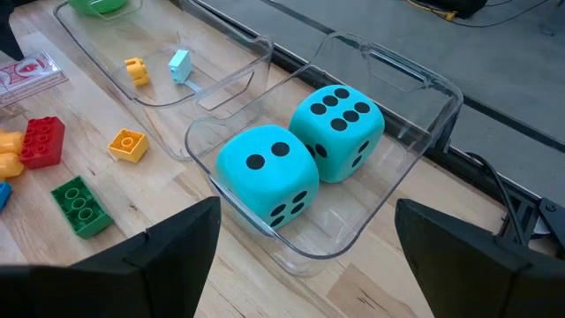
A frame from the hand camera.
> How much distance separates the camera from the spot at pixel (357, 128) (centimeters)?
That's 29.2 cm.
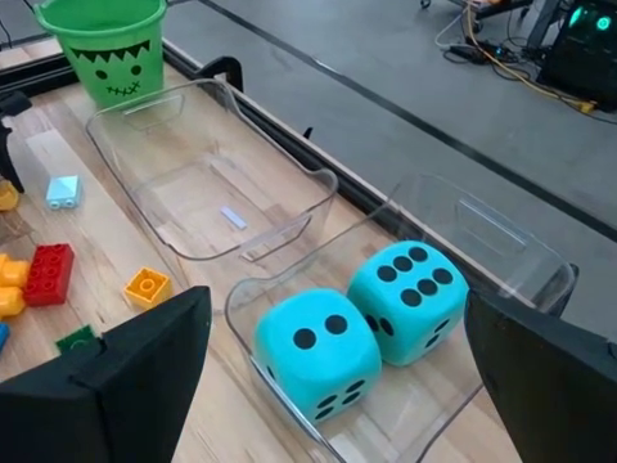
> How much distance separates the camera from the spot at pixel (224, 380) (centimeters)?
That's 37.4 cm.
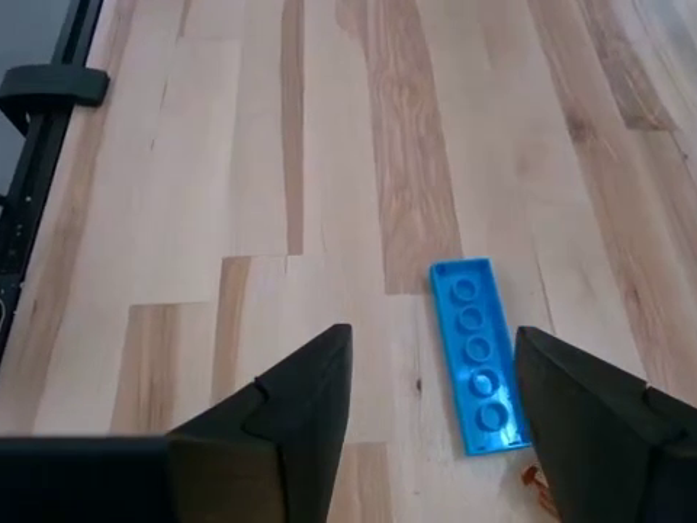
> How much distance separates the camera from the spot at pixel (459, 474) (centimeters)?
That's 21.3 cm.
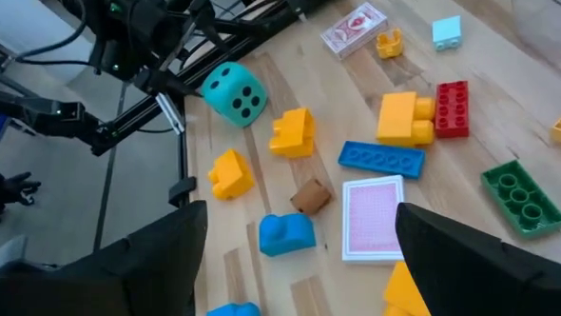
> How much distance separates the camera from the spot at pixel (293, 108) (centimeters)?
That's 50.2 cm.
